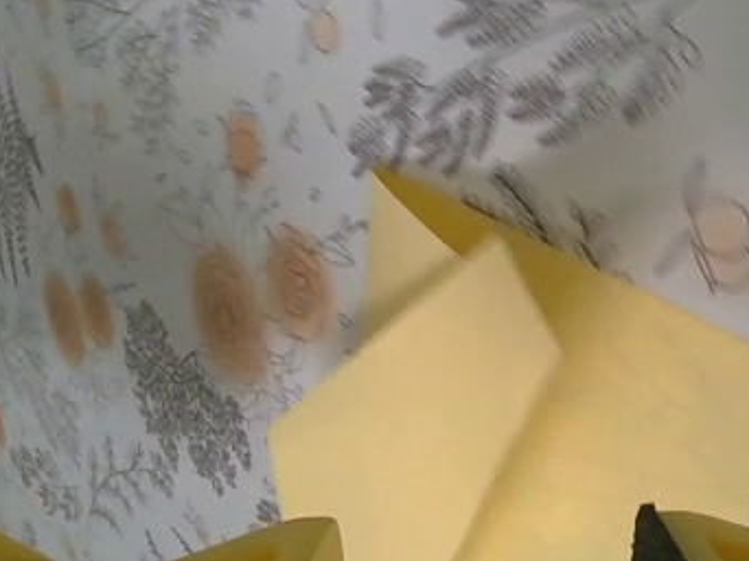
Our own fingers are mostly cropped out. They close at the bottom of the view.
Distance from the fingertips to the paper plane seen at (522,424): 6.1 cm.
